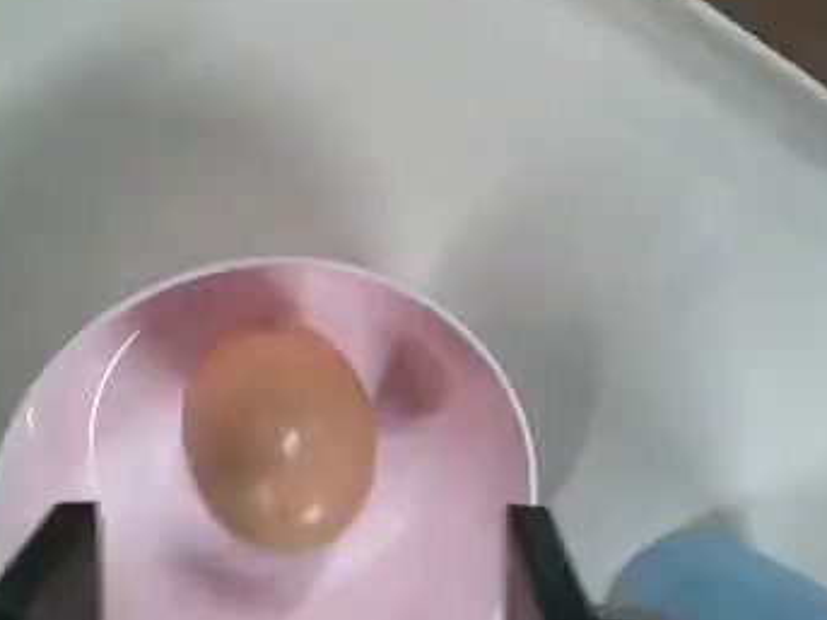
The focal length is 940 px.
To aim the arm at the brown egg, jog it 8 mm to the left and 6 mm up.
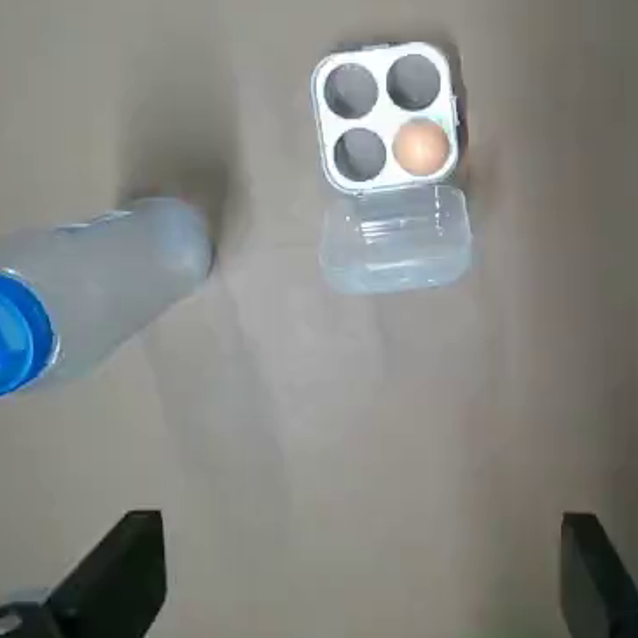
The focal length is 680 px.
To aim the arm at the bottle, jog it 174 mm to the left and 26 mm up.
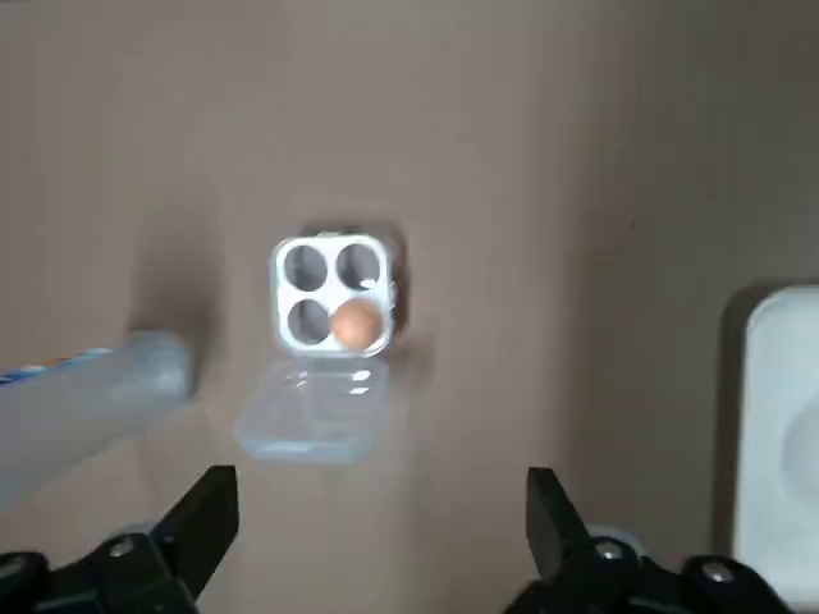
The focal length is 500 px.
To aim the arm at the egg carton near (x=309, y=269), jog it 86 mm to the left and 54 mm up.
